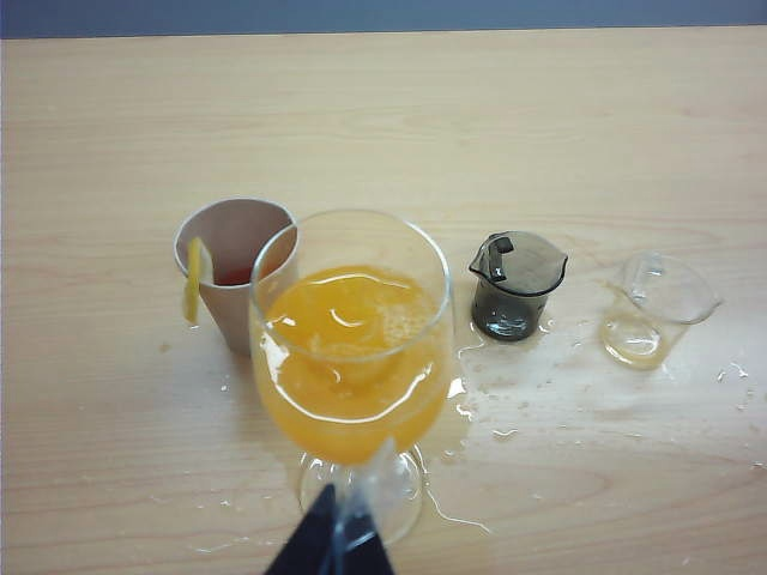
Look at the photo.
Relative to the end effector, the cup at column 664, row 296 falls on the right.
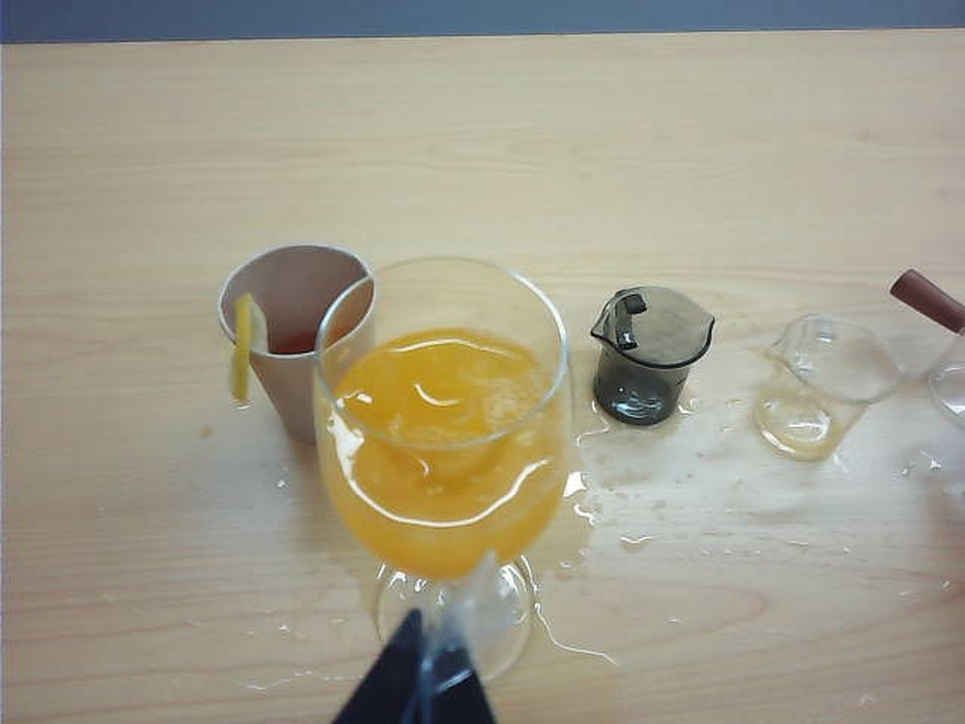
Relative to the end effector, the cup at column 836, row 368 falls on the right.
